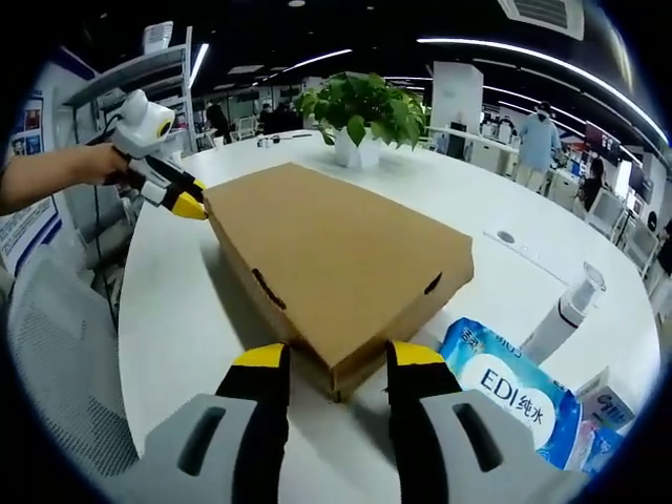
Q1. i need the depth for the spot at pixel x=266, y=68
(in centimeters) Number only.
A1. 442.8

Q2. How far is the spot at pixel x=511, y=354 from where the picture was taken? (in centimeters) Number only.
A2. 12.5

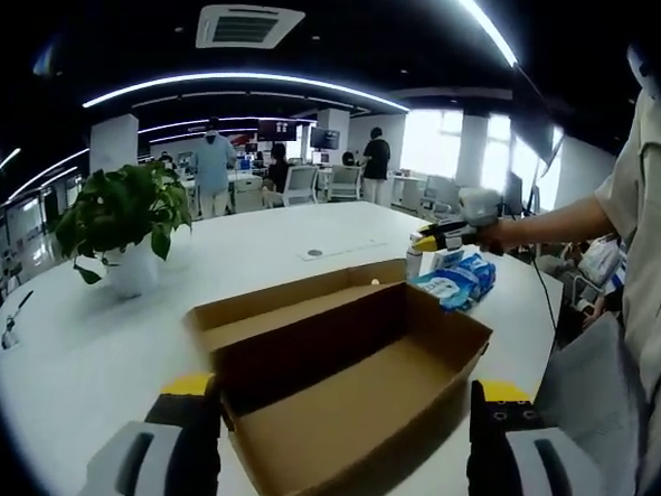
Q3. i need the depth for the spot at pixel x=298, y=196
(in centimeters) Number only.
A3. 278.2

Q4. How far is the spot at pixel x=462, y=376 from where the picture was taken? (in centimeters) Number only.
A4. 19.2

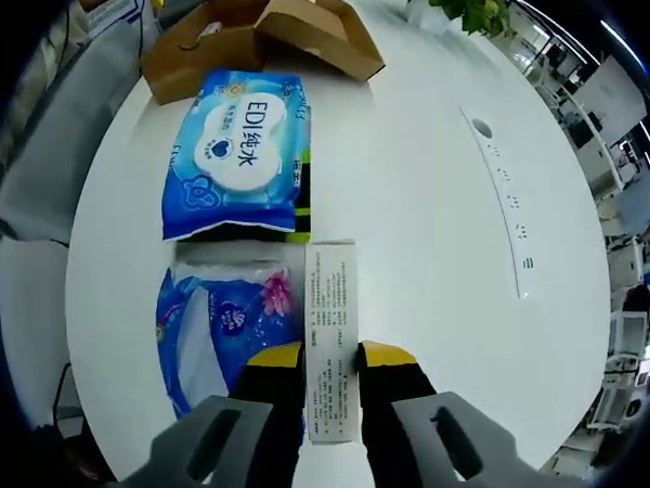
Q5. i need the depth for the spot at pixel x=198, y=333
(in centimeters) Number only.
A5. 10.7

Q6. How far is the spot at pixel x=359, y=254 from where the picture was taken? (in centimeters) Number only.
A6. 19.0

